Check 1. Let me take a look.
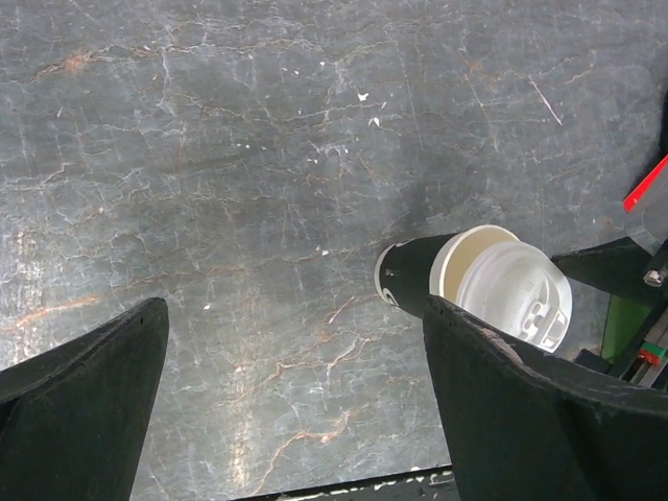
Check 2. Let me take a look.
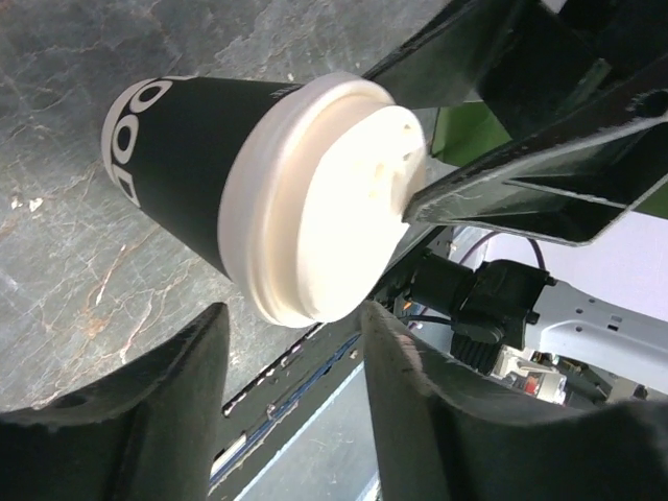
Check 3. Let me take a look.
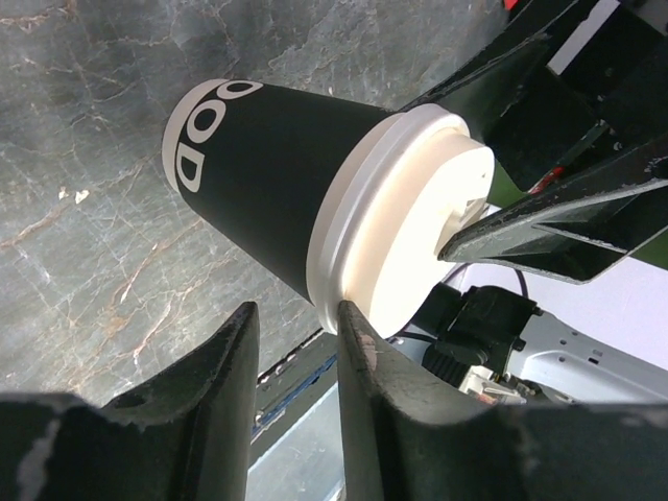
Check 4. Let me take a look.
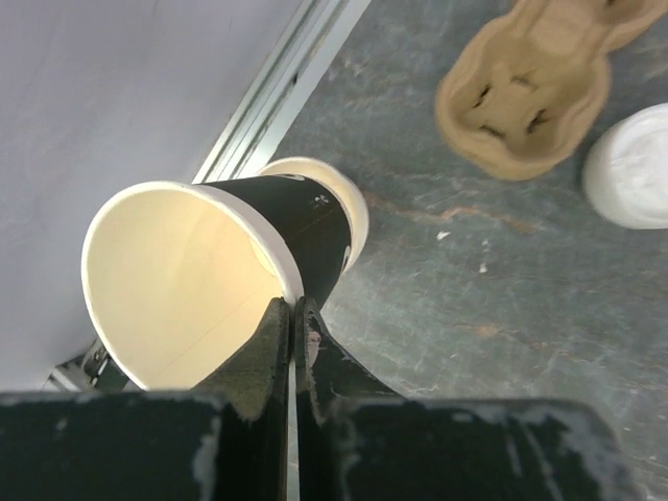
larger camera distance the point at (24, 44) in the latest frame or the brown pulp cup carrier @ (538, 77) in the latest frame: the brown pulp cup carrier @ (538, 77) in the latest frame
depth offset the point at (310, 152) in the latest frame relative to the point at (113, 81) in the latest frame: 12.1 cm
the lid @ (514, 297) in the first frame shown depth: 31.2 cm
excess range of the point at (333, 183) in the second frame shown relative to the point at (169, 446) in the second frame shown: 6.2 cm
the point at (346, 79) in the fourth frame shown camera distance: 44.1 cm
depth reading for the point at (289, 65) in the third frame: 23.0 cm
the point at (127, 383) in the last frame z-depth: 51.4 cm
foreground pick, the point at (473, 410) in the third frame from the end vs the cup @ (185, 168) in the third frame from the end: the point at (473, 410) in the third frame from the end
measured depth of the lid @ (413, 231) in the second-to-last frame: 14.2 cm
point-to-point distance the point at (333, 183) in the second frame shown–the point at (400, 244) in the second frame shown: 38.1 cm
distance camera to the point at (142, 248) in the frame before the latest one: 20.5 cm
